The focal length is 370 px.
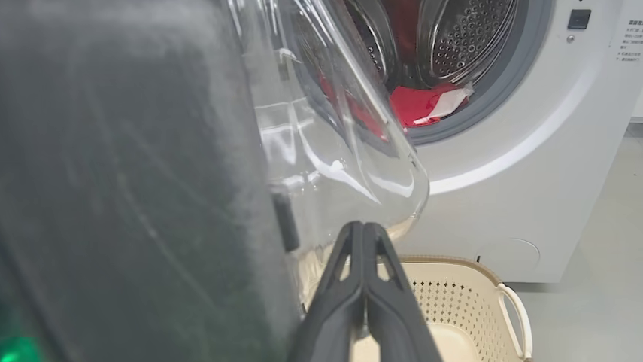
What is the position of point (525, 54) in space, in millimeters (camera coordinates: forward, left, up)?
(390, -226, 141)

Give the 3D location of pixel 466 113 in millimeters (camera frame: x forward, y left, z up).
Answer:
(431, -175, 82)

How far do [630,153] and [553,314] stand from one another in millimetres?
639

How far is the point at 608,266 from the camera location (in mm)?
621

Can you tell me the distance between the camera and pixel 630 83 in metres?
0.375

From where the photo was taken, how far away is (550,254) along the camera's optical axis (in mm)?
539

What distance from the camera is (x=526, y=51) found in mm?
388

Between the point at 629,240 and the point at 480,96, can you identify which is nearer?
the point at 480,96

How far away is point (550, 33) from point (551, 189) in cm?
20.5

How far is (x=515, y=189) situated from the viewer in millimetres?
477

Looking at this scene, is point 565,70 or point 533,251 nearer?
point 565,70

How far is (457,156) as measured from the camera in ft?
1.523

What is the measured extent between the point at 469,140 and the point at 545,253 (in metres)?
0.248

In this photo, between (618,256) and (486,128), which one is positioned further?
(618,256)

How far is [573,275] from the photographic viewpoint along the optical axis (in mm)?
615

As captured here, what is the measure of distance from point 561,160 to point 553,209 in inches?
3.27

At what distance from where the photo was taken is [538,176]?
0.460 m

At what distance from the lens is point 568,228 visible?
0.503m

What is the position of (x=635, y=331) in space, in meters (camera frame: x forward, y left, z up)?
(0.515, -0.493, -0.238)

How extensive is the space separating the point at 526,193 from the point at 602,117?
13.0cm

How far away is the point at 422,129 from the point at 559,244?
29.5 cm
